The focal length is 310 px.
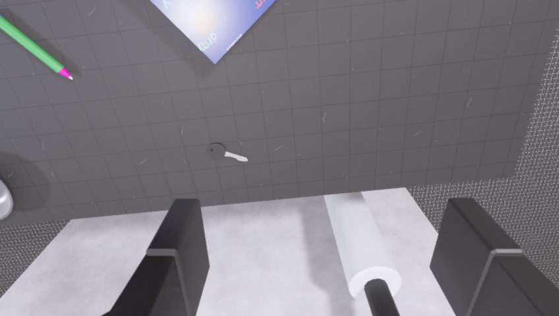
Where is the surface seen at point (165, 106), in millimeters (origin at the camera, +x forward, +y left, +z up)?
(391, 145, 66)

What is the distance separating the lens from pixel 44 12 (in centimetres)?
33.9

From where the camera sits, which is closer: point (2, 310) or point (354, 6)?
point (354, 6)

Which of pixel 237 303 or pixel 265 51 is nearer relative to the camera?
pixel 265 51

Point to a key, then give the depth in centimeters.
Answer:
(222, 152), 42.0 centimeters

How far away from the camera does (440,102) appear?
15.68 inches

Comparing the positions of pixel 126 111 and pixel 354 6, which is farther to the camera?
pixel 126 111

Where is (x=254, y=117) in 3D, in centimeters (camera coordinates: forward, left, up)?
(40.1, 3.3, 5.3)

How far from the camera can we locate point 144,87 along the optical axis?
380 mm

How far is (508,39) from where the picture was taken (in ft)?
1.197

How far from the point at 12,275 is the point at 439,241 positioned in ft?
6.812

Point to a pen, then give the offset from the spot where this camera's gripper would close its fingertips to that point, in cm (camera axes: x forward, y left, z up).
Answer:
[33,47], offset (25.7, 28.8, 14.6)

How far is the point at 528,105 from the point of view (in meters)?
0.403

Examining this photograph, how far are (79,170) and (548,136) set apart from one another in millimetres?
1608

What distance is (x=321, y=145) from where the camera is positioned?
0.422 meters

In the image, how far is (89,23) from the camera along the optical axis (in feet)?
1.133

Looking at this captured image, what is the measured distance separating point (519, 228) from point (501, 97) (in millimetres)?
1444

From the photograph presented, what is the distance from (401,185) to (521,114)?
17.7 centimetres

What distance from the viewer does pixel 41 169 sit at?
429mm
